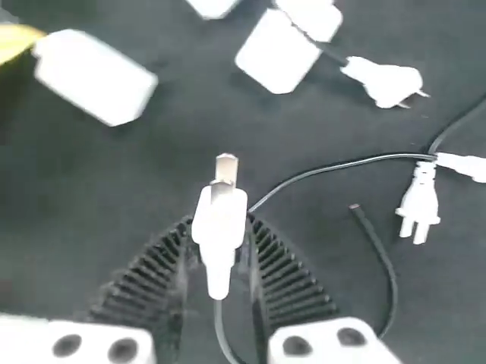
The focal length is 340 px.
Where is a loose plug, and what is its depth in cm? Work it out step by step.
Location: (383, 81)
Opposite edges: (380, 107), (388, 64)
Size in the image = √((388 - 380)² + (107 - 64)²) = 44 px
Real size ≈ 2.5 cm
Depth = focal length × real size / size in the image = 340 × 2.5 / 44 = 19.3 cm
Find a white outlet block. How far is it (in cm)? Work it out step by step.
Location: (96, 75)
Opposite edges: (73, 104), (109, 45)
Size in the image = √((109 - 73)² + (104 - 45)²) = 69 px
Real size ≈ 3.9 cm
Depth = focal length × real size / size in the image = 340 × 3.9 / 69 = 19.2 cm
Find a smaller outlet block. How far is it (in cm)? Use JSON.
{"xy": [276, 51], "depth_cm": 18.1}
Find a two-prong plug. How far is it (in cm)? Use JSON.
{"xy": [221, 217], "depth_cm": 11.1}
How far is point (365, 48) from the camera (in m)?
0.200
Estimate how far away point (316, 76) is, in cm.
20.5
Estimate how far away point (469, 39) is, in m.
0.200
